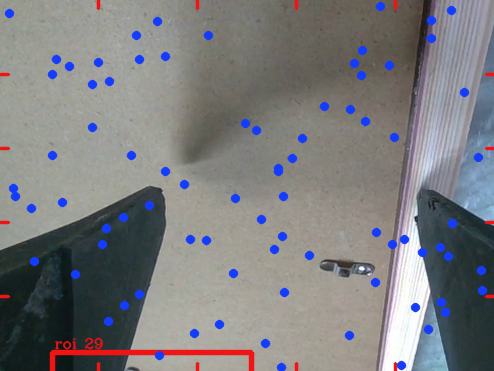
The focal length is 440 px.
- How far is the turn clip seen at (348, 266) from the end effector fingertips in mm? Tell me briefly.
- Approximately 61mm.
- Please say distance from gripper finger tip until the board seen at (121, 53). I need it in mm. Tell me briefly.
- 72mm.
